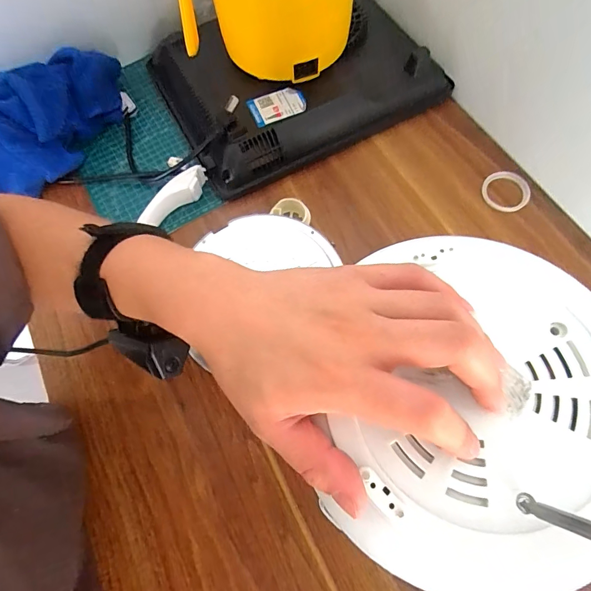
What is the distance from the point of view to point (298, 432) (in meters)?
0.198

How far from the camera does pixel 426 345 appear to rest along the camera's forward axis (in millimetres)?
180

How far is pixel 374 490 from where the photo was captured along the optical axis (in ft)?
0.627

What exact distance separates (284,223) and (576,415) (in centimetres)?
32.7

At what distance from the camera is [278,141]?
0.484m

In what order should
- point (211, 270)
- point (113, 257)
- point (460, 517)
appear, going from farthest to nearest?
point (113, 257) > point (211, 270) > point (460, 517)

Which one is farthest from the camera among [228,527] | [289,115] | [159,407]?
[289,115]

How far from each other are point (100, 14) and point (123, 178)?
0.536 m

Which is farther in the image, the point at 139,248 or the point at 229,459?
the point at 229,459

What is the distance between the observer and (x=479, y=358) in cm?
17.8

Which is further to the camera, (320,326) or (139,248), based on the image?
(139,248)

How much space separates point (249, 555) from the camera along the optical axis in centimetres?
34.7

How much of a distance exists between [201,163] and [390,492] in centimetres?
41.7

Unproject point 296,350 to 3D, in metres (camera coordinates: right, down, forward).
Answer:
(0.001, 0.026, 0.190)

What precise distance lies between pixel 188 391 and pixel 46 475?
0.487ft

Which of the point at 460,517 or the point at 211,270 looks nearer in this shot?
the point at 460,517

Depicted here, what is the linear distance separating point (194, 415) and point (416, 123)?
445 millimetres

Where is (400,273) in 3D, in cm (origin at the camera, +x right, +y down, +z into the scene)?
(5.7, -1.2, 21.2)

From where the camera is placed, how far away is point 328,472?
0.186 m

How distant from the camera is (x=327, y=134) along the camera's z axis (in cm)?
49.6

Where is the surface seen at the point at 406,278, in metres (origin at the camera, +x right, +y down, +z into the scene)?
(0.059, -0.009, 0.210)

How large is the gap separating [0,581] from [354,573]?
0.858 ft

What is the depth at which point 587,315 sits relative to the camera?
0.223 m
